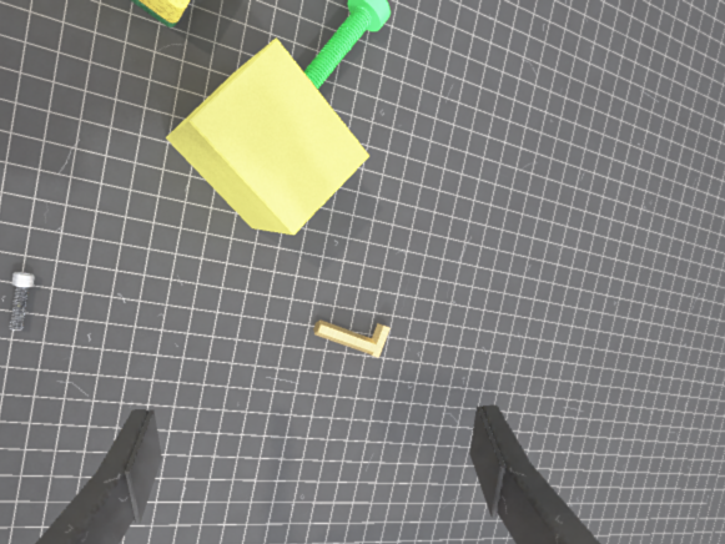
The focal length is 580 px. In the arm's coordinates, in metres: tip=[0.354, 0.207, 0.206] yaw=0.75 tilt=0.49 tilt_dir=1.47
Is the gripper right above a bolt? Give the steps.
Bolt: at (20, 298)
Spot straight below the gripper: (208, 326)
Gap right in the image ≈ -0.076 m
Gap up in the image ≈ 0.019 m
Image right, in the arm's axes = (cos(yaw), sin(yaw)) = (cos(0.75), sin(0.75)) = (0.732, 0.682)
Image up, in the arm's axes = (-sin(yaw), cos(yaw)) = (-0.682, 0.732)
Move = gap right × image right + gap up × image up = -0.076 × (0.732, 0.682) + 0.019 × (-0.682, 0.732) = (-0.069, -0.038) m
New position = tip + move = (0.354, 0.207) + (-0.069, -0.038) = (0.285, 0.169) m
Length of the move = √((-0.069)² + (-0.038)²) = 0.079 m
Lined up (within 0.02 m)? 0.079 ≥ 0.02, so no
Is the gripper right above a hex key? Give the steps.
Hex key: at (352, 337)
Spot straight below the gripper: (208, 326)
Gap right in the image ≈ 0.073 m
Gap up in the image ≈ -0.012 m
Image right, in the arm's axes = (cos(yaw), sin(yaw)) = (cos(0.75), sin(0.75)) = (0.732, 0.682)
Image up, in the arm's axes = (-sin(yaw), cos(yaw)) = (-0.682, 0.732)
Move = gap right × image right + gap up × image up = 0.073 × (0.732, 0.682) + (-0.012) × (-0.682, 0.732) = (0.062, 0.041) m
New position = tip + move = (0.354, 0.207) + (0.062, 0.041) = (0.416, 0.248) m
Length of the move = √(0.062² + 0.041²) = 0.074 m
Lined up (within 0.02 m)? 0.074 ≥ 0.02, so no
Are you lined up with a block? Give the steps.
Block: at (270, 142)
Spot straight below the gripper: (208, 326)
Gap right in the image ≈ 0.013 m
Gap up in the image ≈ 0.079 m
Image right, in the arm's axes = (cos(yaw), sin(yaw)) = (cos(0.75), sin(0.75)) = (0.732, 0.682)
Image up, in the arm's axes = (-sin(yaw), cos(yaw)) = (-0.682, 0.732)
Move = gap right × image right + gap up × image up = 0.013 × (0.732, 0.682) + 0.079 × (-0.682, 0.732) = (-0.044, 0.067) m
New position = tip + move = (0.354, 0.207) + (-0.044, 0.067) = (0.310, 0.274) m
Length of the move = √((-0.044)² + 0.067²) = 0.080 m
Lined up (within 0.02 m)? 0.080 ≥ 0.02, so no
